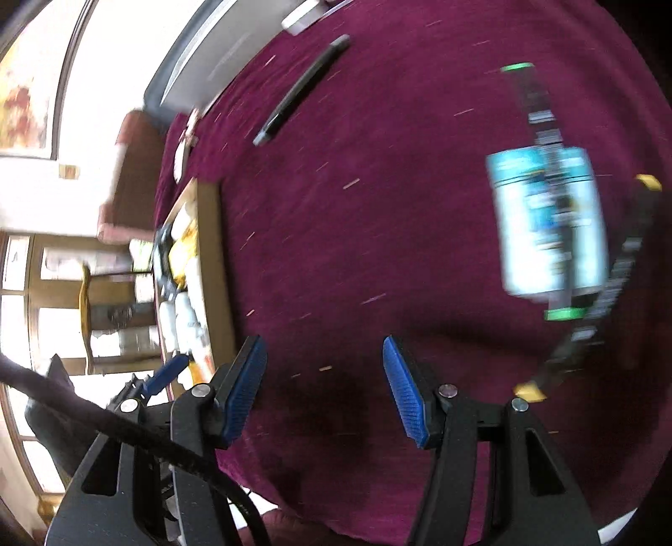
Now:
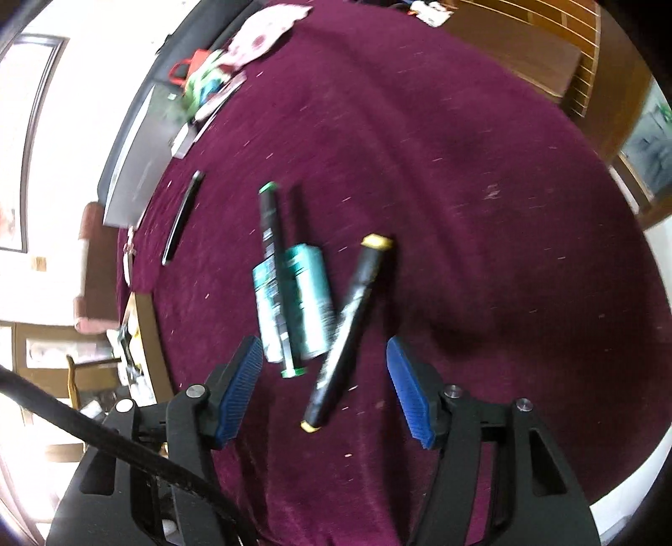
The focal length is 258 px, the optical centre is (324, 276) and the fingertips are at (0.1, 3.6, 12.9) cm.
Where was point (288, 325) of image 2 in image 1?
[571, 244]
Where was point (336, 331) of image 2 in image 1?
[615, 266]
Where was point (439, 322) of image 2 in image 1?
out of view
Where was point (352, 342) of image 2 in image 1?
[626, 284]
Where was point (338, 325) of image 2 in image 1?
[618, 259]
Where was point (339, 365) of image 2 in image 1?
[609, 311]
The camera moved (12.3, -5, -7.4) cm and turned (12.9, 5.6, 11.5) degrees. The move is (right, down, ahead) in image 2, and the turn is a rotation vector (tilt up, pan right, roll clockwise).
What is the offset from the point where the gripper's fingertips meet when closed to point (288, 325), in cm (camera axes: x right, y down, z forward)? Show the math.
In image 1: (571, 244)
Lens distortion: too large to triangulate
Estimated depth ≈ 16.2 cm
Right of the camera = (x - centre x) × depth / focal length = (288 - 324) × 16.2 / 258 = -2.3 cm
Down from the camera = (y - centre y) × depth / focal length = (325 - 276) × 16.2 / 258 = 3.1 cm
From the fingertips = (right, down, depth) - fingertips = (-2.3, 3.1, 16.2) - (0.1, 3.6, 12.9) = (-2.4, -0.5, 3.3) cm
Is that point where the fingertips would close? no
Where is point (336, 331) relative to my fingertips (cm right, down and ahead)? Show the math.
In image 1: (615, 266)
Lens distortion: too large to triangulate
Estimated depth ≈ 15.7 cm
Right of the camera = (x - centre x) × depth / focal length = (336 - 324) × 15.7 / 258 = 0.7 cm
Down from the camera = (y - centre y) × depth / focal length = (331 - 276) × 15.7 / 258 = 3.3 cm
From the fingertips = (right, down, depth) - fingertips = (0.7, 3.3, 15.7) - (0.1, 3.6, 12.9) = (0.6, -0.3, 2.8) cm
Is that point where the fingertips would close? no
